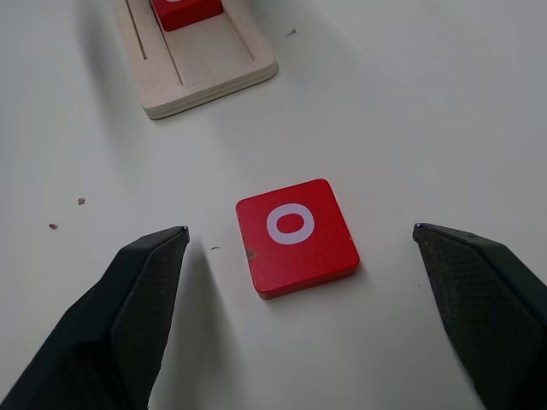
[request] Next: the surface at <254, 389> or the surface at <229, 32>, which is closer to the camera?
[reply] The surface at <254, 389>.
[request] How far from the camera would you say the surface at <266, 316> is? Use inches.
[reply] Roughly 4.8 inches.
[request] Say the depth of the surface at <267, 241>. Use inches.
[reply] Roughly 4.7 inches.
[request] How far back from the lens is the surface at <284, 330>? Use inches.
[reply] Roughly 4.7 inches.
[request] Could you work out the distance between the surface at <266, 316> and the surface at <254, 389>? Use inches.
[reply] Roughly 0.9 inches.
[request] If I'm looking through this camera, how far away is the surface at <233, 267>? Use inches.
[reply] Roughly 5.2 inches.
[request] From the camera, how far is the surface at <320, 326>? Use inches.
[reply] Roughly 4.7 inches.
